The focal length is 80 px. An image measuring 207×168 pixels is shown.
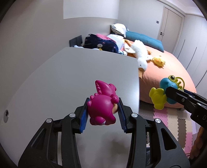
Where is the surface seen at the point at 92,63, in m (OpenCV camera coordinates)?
(-0.052, -0.086, 0.351)

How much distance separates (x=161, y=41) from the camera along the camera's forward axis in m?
2.130

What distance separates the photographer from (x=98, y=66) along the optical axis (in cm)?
33.5

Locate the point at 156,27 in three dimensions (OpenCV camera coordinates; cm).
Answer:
(185.5, -197.2, 186.2)

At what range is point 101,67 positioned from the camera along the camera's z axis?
1.091ft

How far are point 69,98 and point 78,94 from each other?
2.8cm

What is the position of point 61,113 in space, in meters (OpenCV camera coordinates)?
(-0.113, 0.084, 0.182)

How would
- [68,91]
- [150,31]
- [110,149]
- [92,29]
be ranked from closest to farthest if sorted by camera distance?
1. [110,149]
2. [68,91]
3. [92,29]
4. [150,31]

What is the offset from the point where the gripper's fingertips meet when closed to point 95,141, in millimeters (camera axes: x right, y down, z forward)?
(-20, 100, 13)

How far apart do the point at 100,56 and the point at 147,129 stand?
393 mm

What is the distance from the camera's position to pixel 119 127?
17.3 centimetres

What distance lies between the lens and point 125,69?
0.338m

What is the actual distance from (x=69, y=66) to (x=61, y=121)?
0.301 metres

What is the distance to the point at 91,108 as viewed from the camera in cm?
8.7

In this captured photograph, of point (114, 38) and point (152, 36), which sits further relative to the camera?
point (152, 36)

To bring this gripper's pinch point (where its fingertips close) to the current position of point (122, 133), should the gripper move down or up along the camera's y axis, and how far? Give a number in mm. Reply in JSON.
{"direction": "down", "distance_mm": 89}

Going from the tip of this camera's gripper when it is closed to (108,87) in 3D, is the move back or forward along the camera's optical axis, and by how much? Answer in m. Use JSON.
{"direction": "back", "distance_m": 0.020}

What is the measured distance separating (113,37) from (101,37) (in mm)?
506

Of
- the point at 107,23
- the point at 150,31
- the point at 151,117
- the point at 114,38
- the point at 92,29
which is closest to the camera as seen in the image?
the point at 92,29

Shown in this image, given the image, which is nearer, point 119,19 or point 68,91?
point 68,91

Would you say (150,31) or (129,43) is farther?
(150,31)

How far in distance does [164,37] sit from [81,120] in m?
3.460

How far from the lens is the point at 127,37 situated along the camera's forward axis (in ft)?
5.235

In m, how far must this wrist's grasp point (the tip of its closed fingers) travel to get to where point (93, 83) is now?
0.144

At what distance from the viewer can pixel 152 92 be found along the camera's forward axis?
155mm

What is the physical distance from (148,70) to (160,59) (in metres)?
0.358

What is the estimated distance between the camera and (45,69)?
305 millimetres
